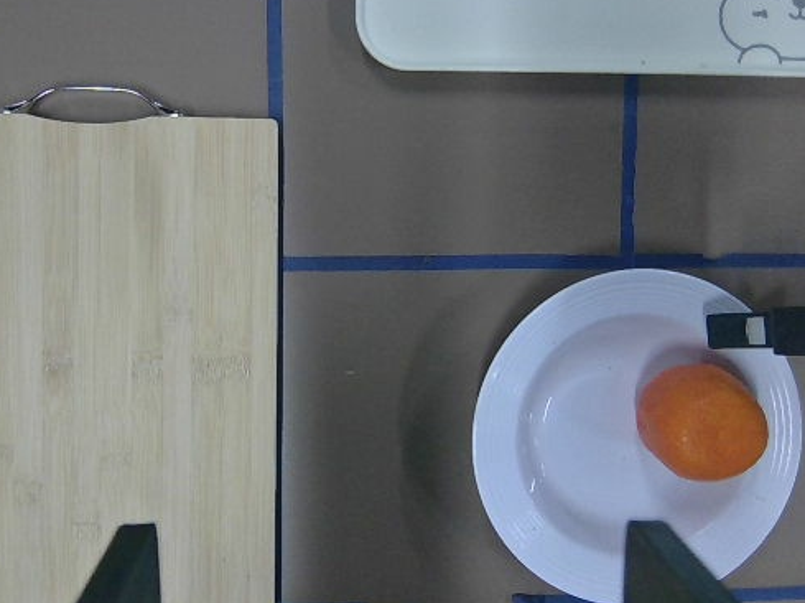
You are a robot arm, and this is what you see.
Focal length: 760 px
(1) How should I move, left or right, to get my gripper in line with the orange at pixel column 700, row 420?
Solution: right
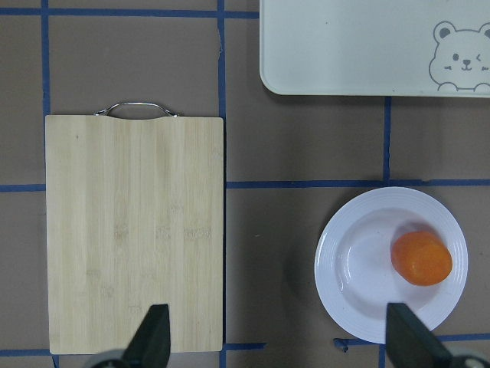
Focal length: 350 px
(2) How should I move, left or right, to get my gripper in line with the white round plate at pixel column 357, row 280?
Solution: right
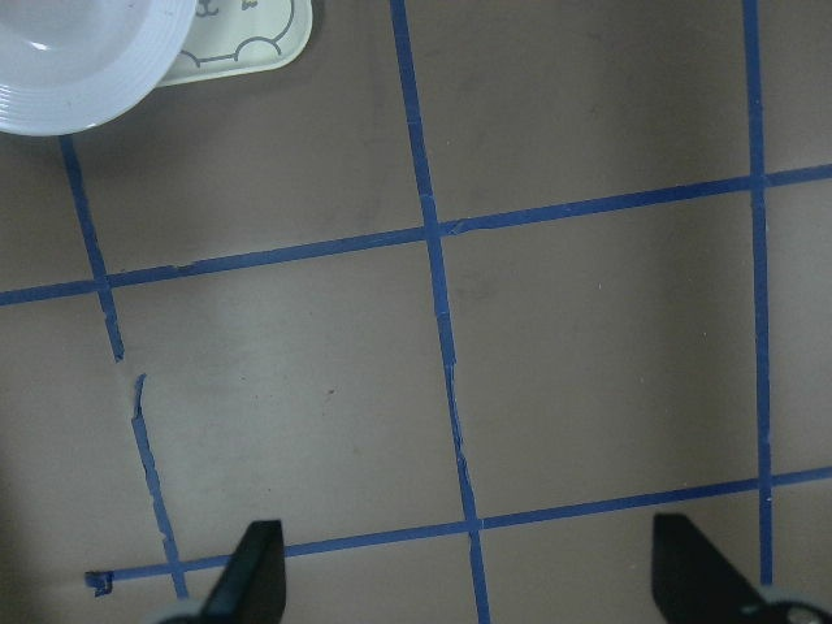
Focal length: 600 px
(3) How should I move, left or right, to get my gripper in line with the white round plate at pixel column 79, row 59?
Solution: left
